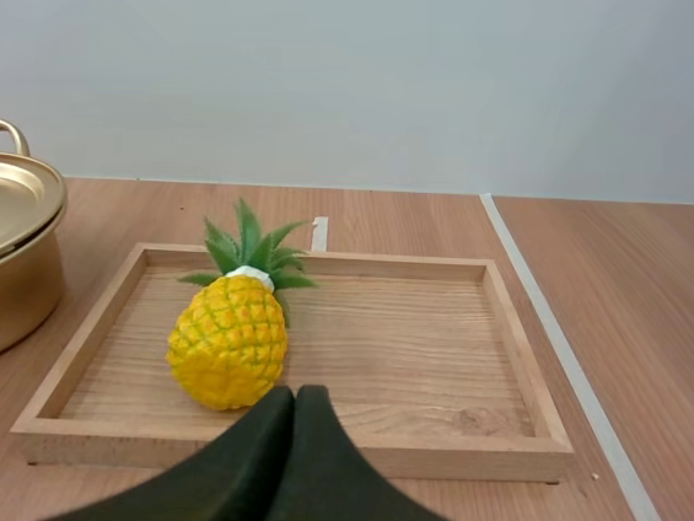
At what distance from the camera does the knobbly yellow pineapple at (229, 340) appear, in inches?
8.5
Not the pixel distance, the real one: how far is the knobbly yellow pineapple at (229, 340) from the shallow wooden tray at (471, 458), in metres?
0.126
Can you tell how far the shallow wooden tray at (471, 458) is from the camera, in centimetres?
22.0
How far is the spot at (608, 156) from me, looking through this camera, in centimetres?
46.4
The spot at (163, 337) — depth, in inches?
11.4
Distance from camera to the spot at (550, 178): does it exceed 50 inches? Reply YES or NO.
NO.
